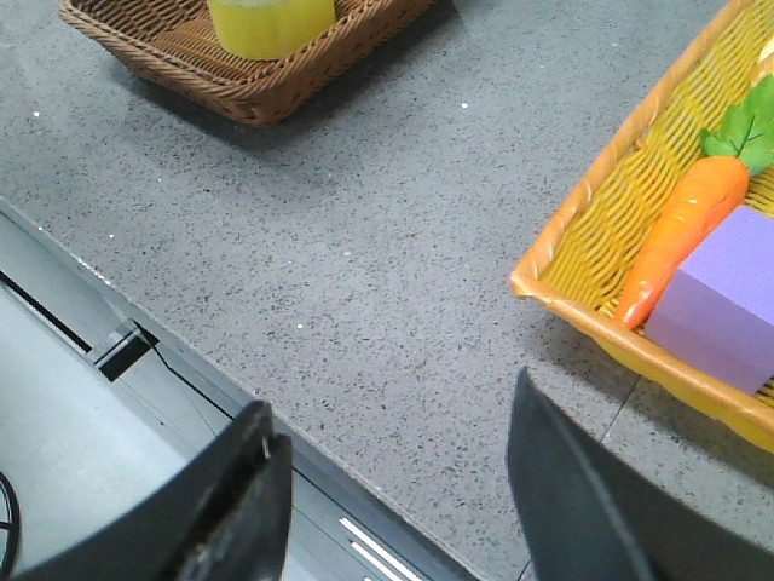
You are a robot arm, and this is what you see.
[request] Which side edge of the image, right or left, would the purple block at pixel (x=714, y=315) reach first if pushed sideways along the shortest route out?
A. left
B. right
[reply] B
[request] Sweeping your gaze down the frame from its upper edge, which would you notice first, the toy carrot at pixel (x=740, y=150) or the purple block at pixel (x=714, y=315)?
A. the toy carrot
B. the purple block
[reply] A
[request] Is the purple block at pixel (x=714, y=315) less or more of a hazard to an arm working on the right side of the view than to one on the left?
A. less
B. more
[reply] B
